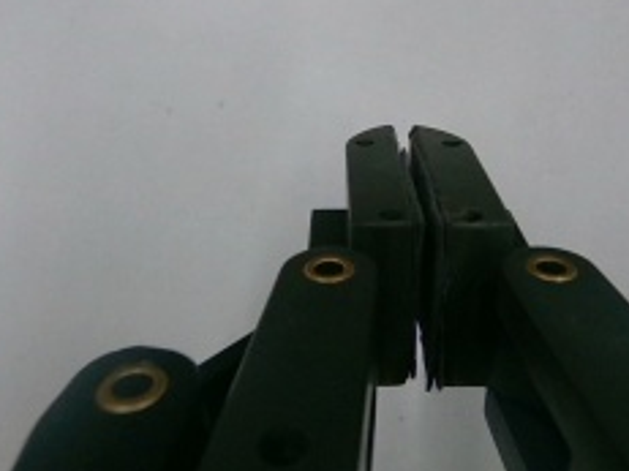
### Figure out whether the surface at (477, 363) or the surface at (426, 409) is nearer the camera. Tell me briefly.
The surface at (477, 363) is closest.

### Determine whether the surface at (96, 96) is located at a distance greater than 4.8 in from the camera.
yes

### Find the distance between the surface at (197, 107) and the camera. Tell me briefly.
Maybe 6.3 in.

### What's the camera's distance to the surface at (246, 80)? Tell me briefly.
The surface at (246, 80) sits about 6.4 in away.

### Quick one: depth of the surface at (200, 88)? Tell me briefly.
Somewhere near 6.4 in.

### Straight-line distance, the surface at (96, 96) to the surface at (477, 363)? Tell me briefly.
Approximately 5.0 in.

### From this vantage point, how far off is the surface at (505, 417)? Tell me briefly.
Close to 3.0 in.

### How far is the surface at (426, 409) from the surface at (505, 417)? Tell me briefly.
Roughly 2.3 in in a straight line.

